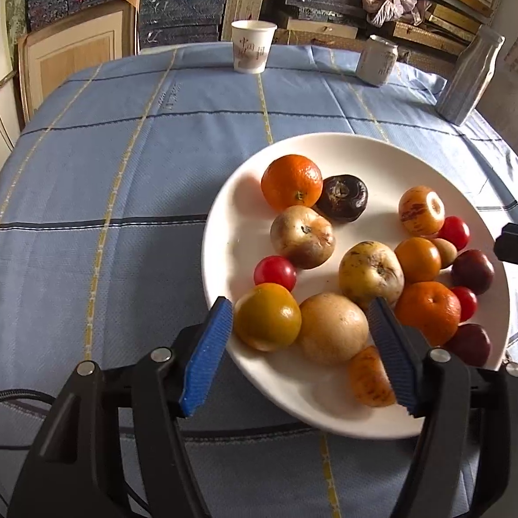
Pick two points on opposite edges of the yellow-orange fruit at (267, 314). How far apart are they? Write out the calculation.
Real size ≈ 3.4 cm
Endpoints: (267, 283), (267, 347)
Size in pixels = 347 - 283 = 64 px
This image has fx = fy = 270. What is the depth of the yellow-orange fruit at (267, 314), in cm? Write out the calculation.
Depth = focal length × real size / size in pixels = 270 × 3.4 / 64 = 14.3 cm
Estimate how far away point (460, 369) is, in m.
0.06
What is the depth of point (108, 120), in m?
0.27
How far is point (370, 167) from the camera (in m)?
0.26
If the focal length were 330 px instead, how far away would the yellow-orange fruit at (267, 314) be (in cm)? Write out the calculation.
Depth = focal length × real size / size in pixels = 330 × 3.4 / 64 = 17.5 cm
